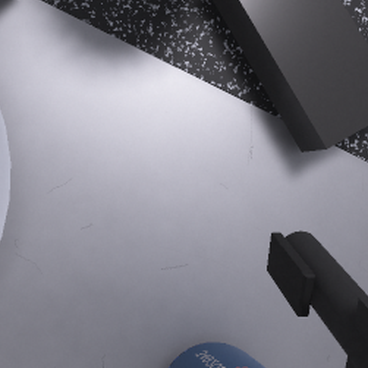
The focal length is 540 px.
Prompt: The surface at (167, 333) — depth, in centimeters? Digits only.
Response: 27.2

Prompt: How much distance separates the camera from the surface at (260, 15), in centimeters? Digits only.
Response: 26.1

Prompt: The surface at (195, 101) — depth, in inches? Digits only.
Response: 10.9

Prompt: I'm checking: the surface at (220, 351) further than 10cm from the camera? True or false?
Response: true

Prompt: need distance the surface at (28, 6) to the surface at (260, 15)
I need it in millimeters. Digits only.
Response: 112

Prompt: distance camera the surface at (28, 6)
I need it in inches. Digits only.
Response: 10.0

